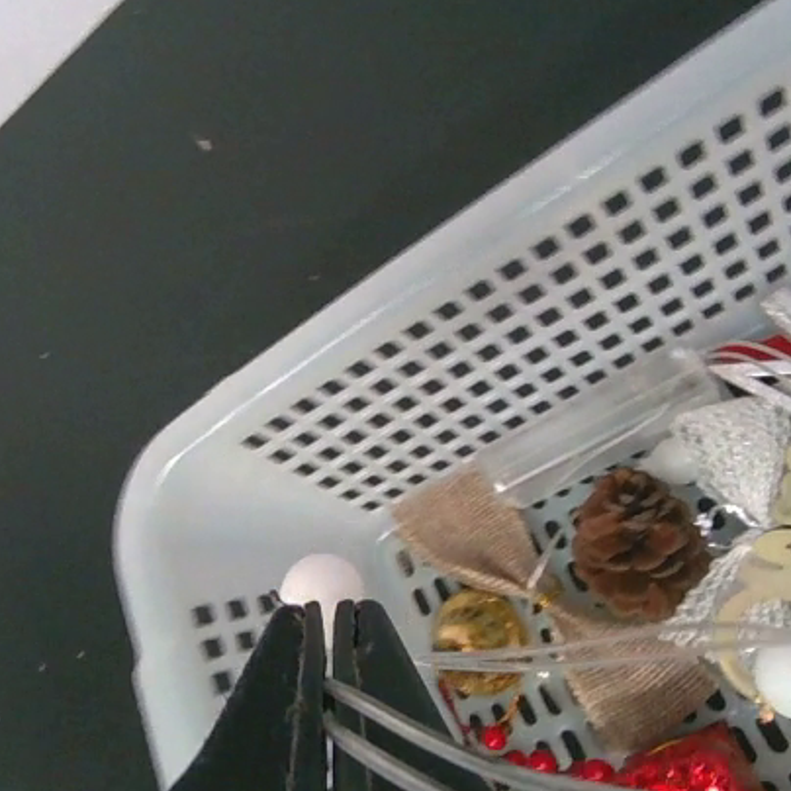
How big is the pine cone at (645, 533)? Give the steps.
Real size ~ 4.0 cm
Opposite edges: (596, 595), (676, 496)
Apparent size = sqrt((676 - 596)**2 + (595 - 496)**2) = 127 px
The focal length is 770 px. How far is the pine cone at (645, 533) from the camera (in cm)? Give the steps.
Distance = focal length * real size / apparent size = 770 * 4.0 / 127 = 24.3 cm
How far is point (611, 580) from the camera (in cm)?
24.1
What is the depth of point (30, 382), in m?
0.441
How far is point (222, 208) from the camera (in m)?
0.392
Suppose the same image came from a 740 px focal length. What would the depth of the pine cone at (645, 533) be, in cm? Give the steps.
Distance = focal length * real size / apparent size = 740 * 4.0 / 127 = 23.3 cm
